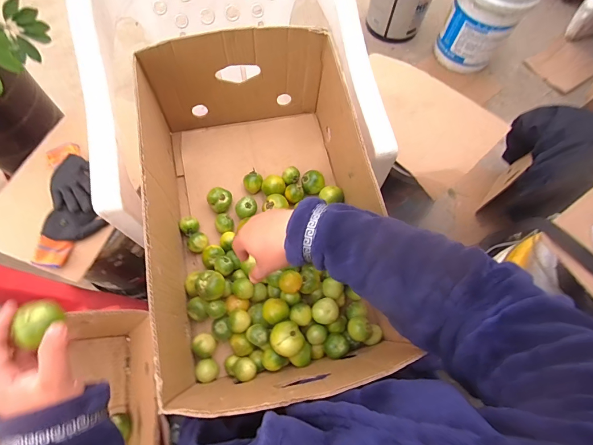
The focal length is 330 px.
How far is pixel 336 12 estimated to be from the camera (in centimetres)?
69.1

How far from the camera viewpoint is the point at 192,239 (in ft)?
1.922

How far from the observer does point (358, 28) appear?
0.690 m

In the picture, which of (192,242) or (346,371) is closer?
(346,371)

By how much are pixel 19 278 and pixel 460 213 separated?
1.109m

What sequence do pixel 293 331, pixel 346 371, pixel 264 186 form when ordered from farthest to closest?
pixel 264 186
pixel 293 331
pixel 346 371

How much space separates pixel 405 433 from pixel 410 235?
0.188 metres

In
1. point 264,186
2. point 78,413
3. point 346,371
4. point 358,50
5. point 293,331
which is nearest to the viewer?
point 78,413

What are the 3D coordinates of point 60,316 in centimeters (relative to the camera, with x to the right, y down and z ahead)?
(-24.9, 9.9, 34.4)

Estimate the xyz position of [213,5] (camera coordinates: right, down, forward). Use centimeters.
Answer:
(-17.6, -45.7, 68.8)

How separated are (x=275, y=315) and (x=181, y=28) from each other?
0.632m

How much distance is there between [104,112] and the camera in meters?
0.635

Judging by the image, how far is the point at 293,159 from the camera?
2.247 ft

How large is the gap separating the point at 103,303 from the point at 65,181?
0.990ft

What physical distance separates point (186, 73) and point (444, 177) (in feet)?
2.547

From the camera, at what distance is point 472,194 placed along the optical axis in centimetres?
95.8

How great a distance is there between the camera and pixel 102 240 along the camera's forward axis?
2.462 feet

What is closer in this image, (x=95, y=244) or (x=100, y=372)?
(x=100, y=372)

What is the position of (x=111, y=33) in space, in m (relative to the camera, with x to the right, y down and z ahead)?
(-0.363, -0.370, 0.639)

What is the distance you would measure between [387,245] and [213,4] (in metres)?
0.649

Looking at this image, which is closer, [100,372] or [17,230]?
[100,372]

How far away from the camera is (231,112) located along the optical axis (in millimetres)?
697

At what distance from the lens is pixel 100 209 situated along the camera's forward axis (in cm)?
58.3
